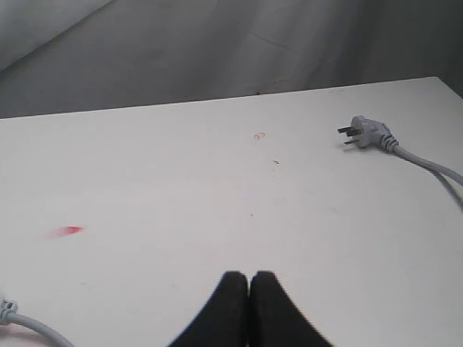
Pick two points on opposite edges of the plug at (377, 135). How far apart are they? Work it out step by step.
Real size ≈ 6.0 cm
Opposite edges: (344, 127), (397, 141)
Size in pixels = √((397 - 344)² + (141 - 127)²) = 55 px
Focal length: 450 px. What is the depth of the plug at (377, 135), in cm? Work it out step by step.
Distance from the camera = focal length · real size / size in pixels = 450 · 6.0 / 55 = 49.1 cm
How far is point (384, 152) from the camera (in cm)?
50.6
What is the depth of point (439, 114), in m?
0.570
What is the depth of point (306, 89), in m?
0.961
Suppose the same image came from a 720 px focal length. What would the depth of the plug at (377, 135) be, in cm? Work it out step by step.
Distance from the camera = focal length · real size / size in pixels = 720 · 6.0 / 55 = 78.5 cm
